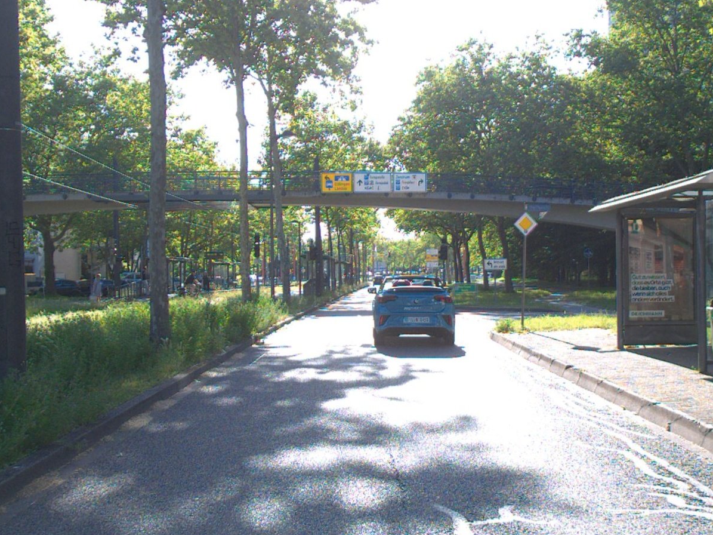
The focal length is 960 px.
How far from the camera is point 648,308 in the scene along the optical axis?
55.3 feet

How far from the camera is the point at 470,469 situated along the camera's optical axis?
764 centimetres

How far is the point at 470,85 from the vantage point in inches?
2422

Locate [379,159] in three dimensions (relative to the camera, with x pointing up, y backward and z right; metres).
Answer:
(6.57, -61.46, 1.48)

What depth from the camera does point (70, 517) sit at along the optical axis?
19.9 feet

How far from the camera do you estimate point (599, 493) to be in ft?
21.9

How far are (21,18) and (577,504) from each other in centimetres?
668

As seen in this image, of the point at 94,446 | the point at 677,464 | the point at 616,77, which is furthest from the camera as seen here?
the point at 616,77

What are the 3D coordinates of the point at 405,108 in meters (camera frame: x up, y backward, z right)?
(10.63, -67.79, 3.44)

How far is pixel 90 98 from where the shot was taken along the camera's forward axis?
72610 mm

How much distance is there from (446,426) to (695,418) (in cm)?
241

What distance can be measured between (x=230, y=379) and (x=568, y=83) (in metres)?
56.2

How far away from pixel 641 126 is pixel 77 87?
122 feet

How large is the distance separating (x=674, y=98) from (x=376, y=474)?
51.5m

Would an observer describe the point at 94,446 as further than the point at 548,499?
Yes

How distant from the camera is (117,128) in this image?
6259 cm

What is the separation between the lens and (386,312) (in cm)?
2002

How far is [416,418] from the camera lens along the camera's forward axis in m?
10.4

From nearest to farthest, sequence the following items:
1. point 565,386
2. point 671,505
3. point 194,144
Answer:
point 671,505 < point 565,386 < point 194,144

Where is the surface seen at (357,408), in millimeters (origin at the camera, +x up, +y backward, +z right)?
(-1525, -10898, 5)

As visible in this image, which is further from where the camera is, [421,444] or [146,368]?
[146,368]

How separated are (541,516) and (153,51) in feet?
40.4

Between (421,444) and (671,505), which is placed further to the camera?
(421,444)
